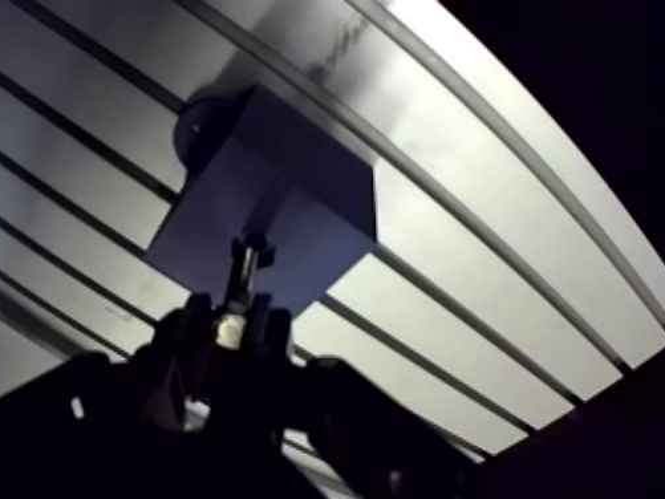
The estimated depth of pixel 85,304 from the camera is 33.4 centimeters.
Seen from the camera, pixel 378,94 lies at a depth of 24.2 centimeters.
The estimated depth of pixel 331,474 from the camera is 44.2 centimeters.
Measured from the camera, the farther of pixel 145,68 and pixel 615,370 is pixel 615,370.
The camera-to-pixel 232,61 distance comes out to 23.4 centimeters.
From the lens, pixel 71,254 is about 30.8 centimeters away.
